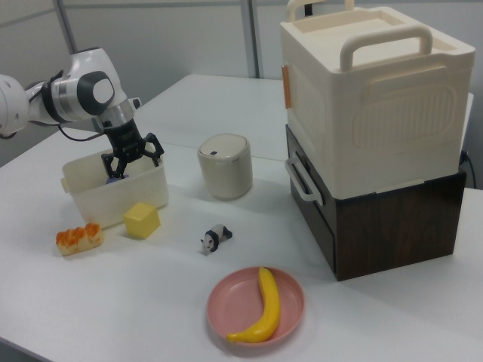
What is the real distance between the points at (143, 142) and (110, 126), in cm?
10.5
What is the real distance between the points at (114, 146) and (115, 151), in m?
0.015
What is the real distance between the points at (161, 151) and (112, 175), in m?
0.138
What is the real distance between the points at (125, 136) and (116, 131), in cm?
2.5
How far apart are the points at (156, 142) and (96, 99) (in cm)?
23.7
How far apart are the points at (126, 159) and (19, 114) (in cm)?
38.9
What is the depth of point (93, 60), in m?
1.005
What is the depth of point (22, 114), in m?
0.772
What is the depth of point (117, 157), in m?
1.136
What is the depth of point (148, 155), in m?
1.169
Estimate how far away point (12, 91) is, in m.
0.756
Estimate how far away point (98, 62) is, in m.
1.013
